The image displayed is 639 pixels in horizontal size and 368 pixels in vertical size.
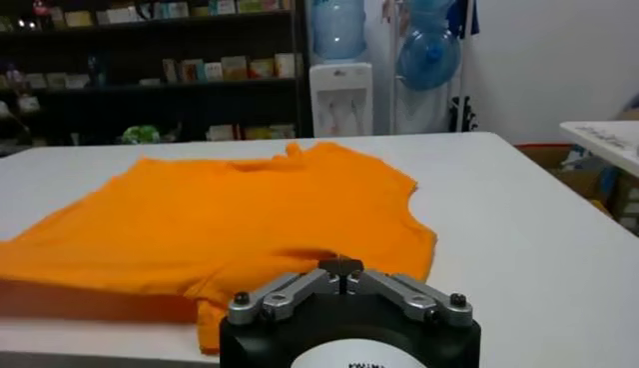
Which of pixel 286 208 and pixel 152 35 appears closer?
pixel 286 208

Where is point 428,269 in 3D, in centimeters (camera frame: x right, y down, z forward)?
(10.6, 8.2, 33.2)

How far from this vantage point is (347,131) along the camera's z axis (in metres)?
1.66

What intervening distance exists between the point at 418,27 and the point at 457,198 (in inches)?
52.52

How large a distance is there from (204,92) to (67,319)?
186.9 cm

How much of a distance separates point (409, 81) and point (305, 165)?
1.12 metres

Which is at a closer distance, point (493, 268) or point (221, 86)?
point (493, 268)

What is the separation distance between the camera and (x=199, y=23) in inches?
70.94

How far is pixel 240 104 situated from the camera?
1.99m

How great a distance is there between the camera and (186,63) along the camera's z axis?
6.178ft

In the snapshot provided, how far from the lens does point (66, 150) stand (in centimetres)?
86.0

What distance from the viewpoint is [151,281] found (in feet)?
1.00

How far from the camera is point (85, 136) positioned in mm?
2087

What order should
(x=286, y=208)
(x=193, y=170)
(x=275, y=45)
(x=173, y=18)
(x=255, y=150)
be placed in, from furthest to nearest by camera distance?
(x=275, y=45) > (x=173, y=18) > (x=255, y=150) > (x=193, y=170) > (x=286, y=208)

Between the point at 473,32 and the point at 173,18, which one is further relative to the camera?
the point at 173,18

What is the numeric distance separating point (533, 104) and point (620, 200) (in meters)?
0.65

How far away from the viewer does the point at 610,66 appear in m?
1.75

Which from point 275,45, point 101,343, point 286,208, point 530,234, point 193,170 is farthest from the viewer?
point 275,45

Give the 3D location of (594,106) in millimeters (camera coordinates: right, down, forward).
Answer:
(1517, -453, 1834)

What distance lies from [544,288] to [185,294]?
1.066 feet

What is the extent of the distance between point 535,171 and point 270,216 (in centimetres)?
42.5

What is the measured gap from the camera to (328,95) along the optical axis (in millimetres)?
1574

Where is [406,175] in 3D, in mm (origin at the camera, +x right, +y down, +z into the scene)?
(140, -20, 555)
